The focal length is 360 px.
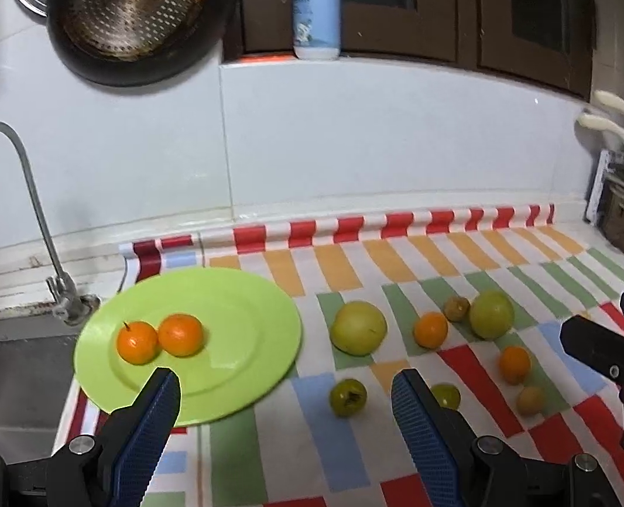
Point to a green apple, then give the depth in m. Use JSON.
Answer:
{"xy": [490, 314], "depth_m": 0.313}

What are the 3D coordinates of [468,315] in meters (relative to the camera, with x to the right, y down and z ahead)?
(0.167, 0.064, 0.354)

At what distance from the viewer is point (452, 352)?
317mm

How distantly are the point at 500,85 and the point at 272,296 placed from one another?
465 millimetres

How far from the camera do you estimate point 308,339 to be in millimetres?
335

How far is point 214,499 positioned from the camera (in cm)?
19.0

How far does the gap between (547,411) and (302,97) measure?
43.0 centimetres

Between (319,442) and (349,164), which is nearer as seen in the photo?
(319,442)

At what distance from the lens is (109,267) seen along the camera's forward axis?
1.451 ft

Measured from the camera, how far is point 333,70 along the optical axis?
0.408 m

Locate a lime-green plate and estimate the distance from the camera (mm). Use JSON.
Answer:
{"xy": [243, 316], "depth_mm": 353}

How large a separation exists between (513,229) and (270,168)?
0.423 meters

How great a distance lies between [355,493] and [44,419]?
0.946 feet

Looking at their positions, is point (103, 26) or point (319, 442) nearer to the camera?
point (319, 442)

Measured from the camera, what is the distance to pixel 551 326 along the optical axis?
0.343 m

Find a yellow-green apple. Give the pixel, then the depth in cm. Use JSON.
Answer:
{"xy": [359, 328], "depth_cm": 29.8}

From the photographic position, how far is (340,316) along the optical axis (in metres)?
0.306

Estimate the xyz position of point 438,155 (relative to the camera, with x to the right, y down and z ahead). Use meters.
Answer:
(0.189, -0.147, 0.498)

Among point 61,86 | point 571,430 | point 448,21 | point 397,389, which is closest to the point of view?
point 397,389

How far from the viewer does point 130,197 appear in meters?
0.424
